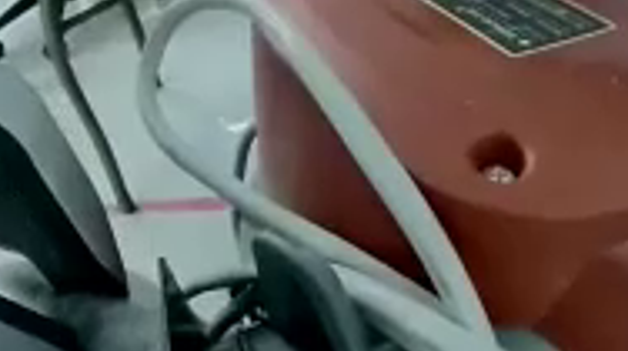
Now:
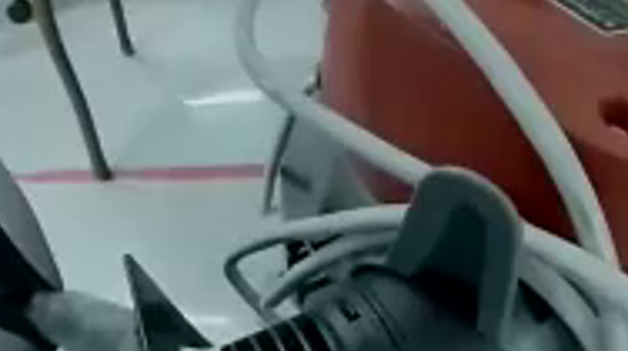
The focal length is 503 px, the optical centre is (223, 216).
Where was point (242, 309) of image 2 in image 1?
hidden
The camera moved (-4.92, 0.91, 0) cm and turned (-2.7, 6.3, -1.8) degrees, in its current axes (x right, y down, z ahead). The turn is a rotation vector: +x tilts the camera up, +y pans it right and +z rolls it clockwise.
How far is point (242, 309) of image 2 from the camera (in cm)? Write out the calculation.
In image 1: hidden, so can't triangulate
Depth by eye ≈ 57.6 cm
